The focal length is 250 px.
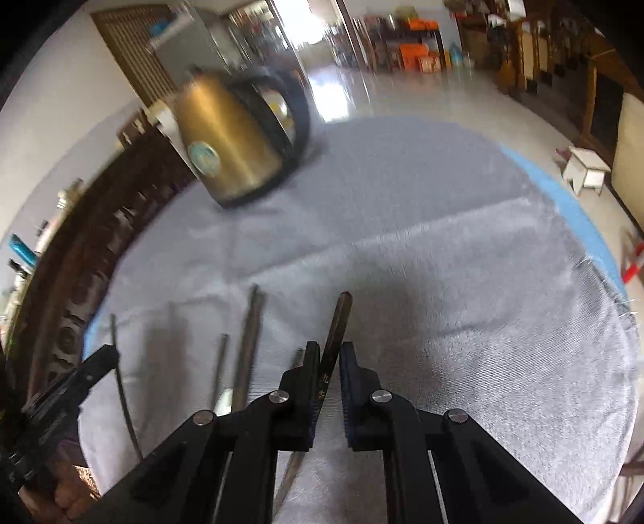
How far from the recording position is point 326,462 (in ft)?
0.474

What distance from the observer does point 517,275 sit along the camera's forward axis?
16.7cm

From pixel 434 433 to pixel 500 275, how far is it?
0.538 ft

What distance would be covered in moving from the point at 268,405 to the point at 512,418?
0.536 feet

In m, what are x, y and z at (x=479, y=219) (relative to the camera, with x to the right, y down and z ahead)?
(0.153, -0.064, 0.207)

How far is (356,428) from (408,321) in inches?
4.87

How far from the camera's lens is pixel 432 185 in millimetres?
249

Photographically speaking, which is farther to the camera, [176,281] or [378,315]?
[176,281]

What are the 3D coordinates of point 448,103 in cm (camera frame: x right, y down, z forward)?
(109.4, -160.6, 156.9)

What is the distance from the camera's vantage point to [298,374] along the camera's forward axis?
0.105 metres

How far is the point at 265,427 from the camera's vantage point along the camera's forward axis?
0.222 ft

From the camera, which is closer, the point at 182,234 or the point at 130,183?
the point at 182,234

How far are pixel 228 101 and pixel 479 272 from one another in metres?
0.342

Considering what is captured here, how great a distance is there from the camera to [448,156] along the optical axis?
268mm

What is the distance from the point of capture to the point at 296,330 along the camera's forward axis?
20.9cm

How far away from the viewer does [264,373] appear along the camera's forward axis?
7.74 inches

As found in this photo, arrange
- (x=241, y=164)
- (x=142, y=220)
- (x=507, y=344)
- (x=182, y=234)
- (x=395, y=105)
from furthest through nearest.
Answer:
(x=395, y=105), (x=142, y=220), (x=182, y=234), (x=241, y=164), (x=507, y=344)
